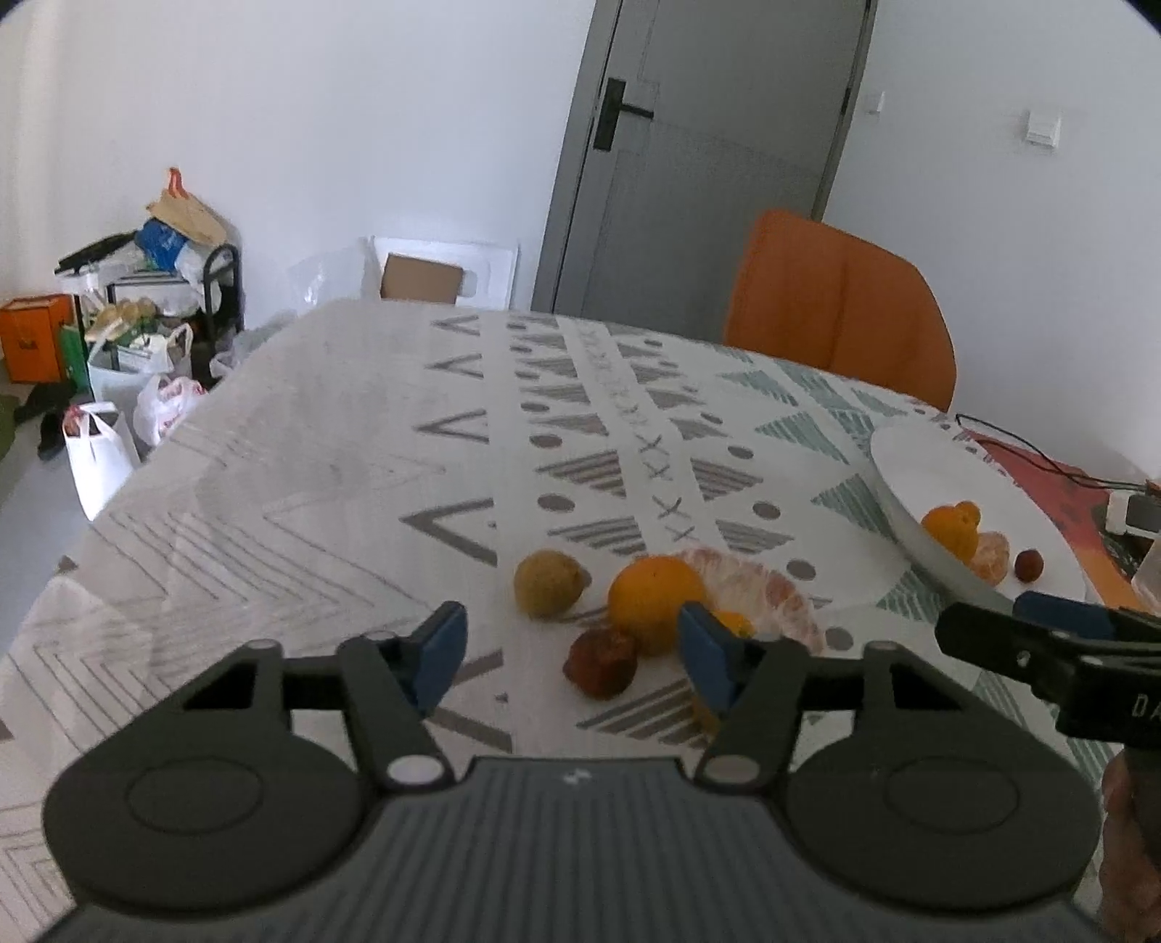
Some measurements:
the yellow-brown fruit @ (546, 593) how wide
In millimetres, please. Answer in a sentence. The physical width of the yellow-brown fruit @ (546, 593) comes out to 26 mm.
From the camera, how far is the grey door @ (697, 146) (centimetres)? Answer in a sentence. The grey door @ (697, 146) is at a depth of 138.6 cm.
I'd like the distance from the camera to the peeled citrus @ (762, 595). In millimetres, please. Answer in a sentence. The peeled citrus @ (762, 595) lies at roughly 223 mm from the camera.
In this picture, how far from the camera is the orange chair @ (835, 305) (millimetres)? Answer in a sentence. The orange chair @ (835, 305) lies at roughly 775 mm from the camera.
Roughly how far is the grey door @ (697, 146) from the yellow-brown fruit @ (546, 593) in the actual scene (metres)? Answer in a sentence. The 3D distance between the grey door @ (697, 146) and the yellow-brown fruit @ (546, 593) comes to 1.643 m.
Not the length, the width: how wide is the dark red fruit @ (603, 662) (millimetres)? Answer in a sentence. Width-wise, the dark red fruit @ (603, 662) comes in at 25 mm.
